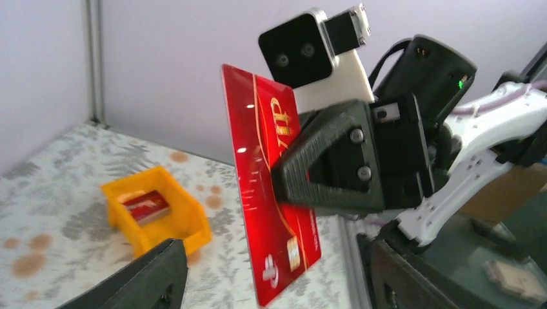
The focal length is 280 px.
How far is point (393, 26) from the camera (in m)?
0.618
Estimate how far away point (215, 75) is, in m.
0.705
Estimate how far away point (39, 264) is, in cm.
42.6
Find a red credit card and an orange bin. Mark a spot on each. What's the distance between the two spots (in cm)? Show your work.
Red credit card: pixel (264, 125), depth ≈ 11.2 cm
Orange bin: pixel (183, 224), depth ≈ 55.4 cm
Offset in the image plane ≈ 23.5 cm
Depth offset = 55.4 - 11.2 = 44.2 cm
Straight-line distance = sqrt(offset in the image plane^2 + depth offset^2) = sqrt(23.5^2 + 44.2^2) = 50.1 cm
